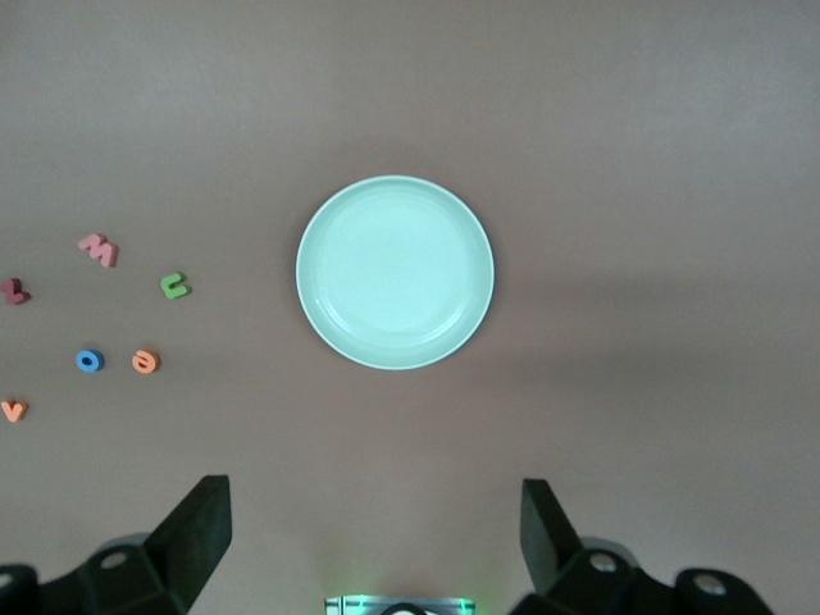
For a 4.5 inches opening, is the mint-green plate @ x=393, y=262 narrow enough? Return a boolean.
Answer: False
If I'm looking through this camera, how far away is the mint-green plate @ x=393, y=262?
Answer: About 51.6 centimeters.
